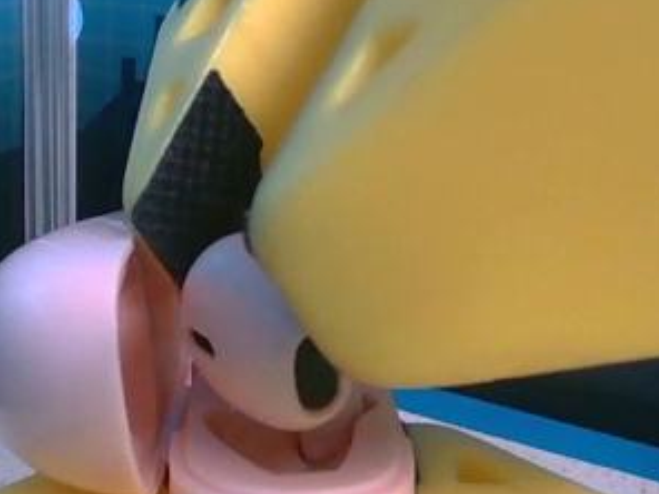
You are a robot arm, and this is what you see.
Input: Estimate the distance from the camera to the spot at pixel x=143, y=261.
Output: about 7.5 cm
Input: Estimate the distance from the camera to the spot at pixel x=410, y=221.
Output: about 5.0 cm
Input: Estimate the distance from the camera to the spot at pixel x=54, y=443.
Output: about 6.6 cm
